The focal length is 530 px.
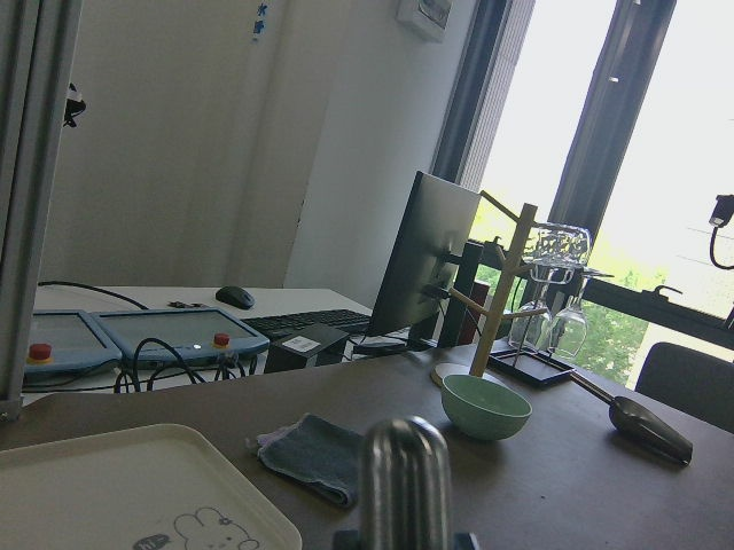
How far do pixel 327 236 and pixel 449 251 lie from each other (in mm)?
1432

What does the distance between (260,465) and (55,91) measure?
0.40 m

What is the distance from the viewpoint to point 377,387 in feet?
2.75

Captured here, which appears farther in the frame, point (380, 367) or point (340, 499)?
point (380, 367)

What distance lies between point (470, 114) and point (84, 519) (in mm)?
2937

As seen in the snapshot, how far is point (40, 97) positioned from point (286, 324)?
87.8cm

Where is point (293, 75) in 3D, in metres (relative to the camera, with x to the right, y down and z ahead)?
(-0.334, -0.912, 2.394)

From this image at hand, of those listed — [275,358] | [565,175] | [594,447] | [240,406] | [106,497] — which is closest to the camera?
[106,497]

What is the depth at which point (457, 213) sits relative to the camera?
1.19 m

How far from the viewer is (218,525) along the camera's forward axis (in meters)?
0.45

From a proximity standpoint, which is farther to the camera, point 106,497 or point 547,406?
point 547,406

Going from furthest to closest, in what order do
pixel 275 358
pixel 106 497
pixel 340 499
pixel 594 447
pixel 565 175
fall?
pixel 565 175 → pixel 275 358 → pixel 594 447 → pixel 340 499 → pixel 106 497

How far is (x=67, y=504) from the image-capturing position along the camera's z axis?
0.42m

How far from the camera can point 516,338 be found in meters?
1.14

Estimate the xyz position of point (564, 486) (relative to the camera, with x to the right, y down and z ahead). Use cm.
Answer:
(25.3, 26.7, 68.3)

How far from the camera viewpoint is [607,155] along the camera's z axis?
2.63 metres

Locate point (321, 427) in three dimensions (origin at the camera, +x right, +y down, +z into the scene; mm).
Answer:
(-55, 180, 641)

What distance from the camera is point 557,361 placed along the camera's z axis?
1.23 meters

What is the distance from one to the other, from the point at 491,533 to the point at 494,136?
290.7cm

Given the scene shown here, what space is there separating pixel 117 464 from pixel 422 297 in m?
0.77

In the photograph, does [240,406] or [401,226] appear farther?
[401,226]

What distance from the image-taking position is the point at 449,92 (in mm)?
2978

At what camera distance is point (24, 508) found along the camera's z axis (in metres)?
0.41
